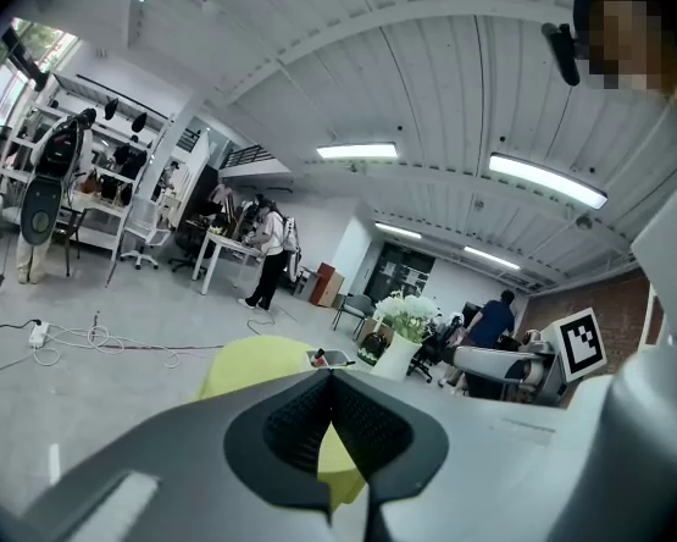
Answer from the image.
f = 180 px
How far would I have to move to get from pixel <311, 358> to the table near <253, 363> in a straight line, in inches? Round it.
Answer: Somewhere around 6 inches.
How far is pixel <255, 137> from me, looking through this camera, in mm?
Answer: 2755 millimetres or so.
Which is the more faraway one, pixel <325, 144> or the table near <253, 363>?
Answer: Pixel <325, 144> is farther.
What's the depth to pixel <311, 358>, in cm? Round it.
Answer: Depth: 46 centimetres.
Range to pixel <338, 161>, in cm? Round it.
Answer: Depth: 320 centimetres.
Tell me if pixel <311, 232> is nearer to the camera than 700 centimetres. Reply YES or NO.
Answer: YES
